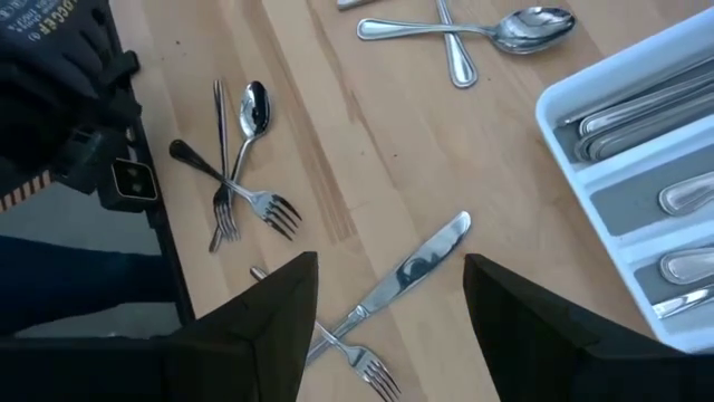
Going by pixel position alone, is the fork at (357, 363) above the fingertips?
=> no
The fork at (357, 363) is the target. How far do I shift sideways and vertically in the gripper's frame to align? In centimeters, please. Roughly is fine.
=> left 1 cm and down 17 cm
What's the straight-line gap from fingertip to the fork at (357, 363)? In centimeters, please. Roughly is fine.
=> 22 cm
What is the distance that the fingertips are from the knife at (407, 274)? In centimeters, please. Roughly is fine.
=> 19 cm
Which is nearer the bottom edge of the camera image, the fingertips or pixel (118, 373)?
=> pixel (118, 373)
